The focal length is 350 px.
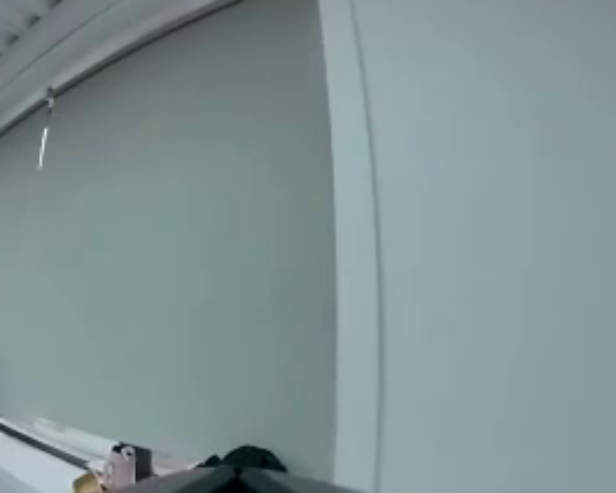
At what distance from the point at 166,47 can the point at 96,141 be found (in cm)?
57.1

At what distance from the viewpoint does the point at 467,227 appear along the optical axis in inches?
30.53

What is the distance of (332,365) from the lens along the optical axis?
99.2cm

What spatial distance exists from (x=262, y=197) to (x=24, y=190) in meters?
1.625

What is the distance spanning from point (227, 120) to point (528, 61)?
0.985 metres

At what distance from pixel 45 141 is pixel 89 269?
3.368ft

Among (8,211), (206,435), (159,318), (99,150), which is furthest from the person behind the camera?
(8,211)

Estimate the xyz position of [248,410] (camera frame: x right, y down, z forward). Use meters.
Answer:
(-0.177, 0.513, 1.021)

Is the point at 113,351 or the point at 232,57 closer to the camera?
the point at 113,351

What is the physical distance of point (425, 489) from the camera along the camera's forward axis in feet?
2.129

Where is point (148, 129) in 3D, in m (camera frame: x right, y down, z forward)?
(-0.681, -0.533, 1.438)

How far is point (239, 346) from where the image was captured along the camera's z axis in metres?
1.082

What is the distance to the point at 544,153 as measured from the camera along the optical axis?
30.05 inches

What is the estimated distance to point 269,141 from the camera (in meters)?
1.230

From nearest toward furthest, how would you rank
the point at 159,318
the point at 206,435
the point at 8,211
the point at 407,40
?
the point at 407,40 → the point at 206,435 → the point at 159,318 → the point at 8,211

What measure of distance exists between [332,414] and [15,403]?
5.730ft

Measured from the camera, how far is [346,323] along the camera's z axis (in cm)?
79.3

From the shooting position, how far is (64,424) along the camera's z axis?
1234 mm

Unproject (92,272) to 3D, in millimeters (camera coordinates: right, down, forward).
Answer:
(-937, 91, 1358)

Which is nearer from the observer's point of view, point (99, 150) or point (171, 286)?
point (171, 286)

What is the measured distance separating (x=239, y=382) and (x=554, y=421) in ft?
2.810

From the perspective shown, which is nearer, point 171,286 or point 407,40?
point 407,40

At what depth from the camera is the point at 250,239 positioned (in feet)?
3.810
